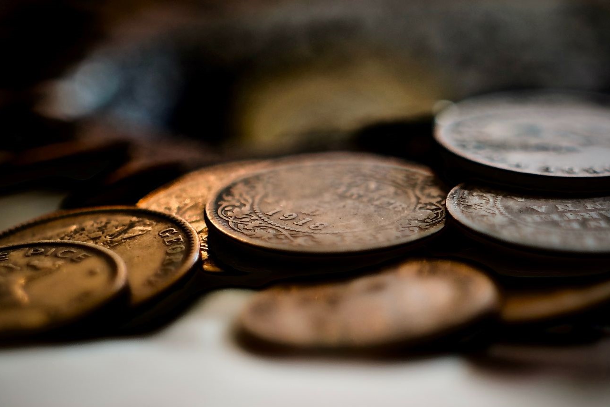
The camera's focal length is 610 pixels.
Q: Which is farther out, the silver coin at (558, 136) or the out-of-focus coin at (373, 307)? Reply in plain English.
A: The silver coin, it's more distant.
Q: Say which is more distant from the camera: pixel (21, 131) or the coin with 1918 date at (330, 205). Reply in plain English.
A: It's pixel (21, 131).
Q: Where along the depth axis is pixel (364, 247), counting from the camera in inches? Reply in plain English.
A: It's roughly 2.2 inches from the lens.
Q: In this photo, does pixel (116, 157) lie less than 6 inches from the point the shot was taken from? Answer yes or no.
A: Yes
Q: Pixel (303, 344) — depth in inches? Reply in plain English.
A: That's 1.9 inches.
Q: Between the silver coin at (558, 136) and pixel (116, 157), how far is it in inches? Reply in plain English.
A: About 2.3 inches.
